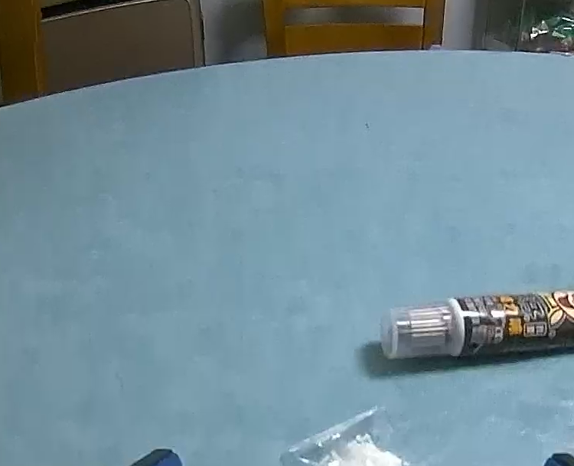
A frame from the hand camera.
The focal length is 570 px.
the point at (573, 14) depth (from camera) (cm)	130.5
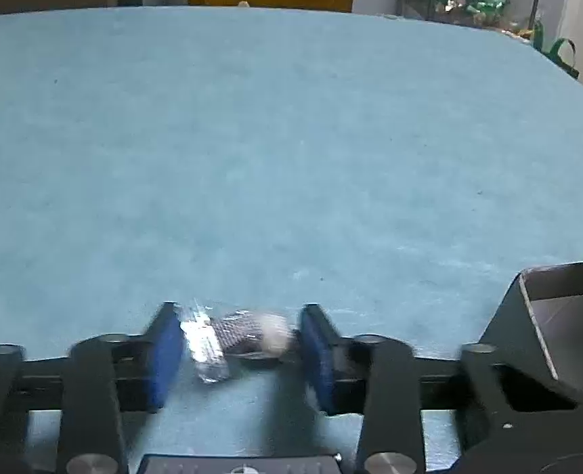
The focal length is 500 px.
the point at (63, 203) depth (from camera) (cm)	21.8
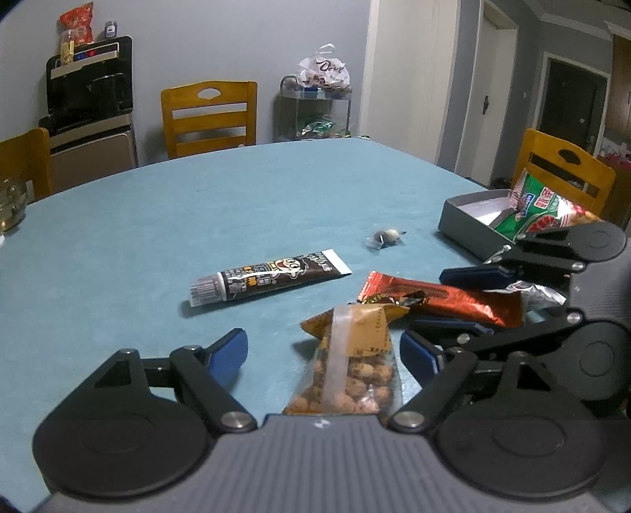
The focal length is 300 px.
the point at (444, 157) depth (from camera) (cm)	232.6
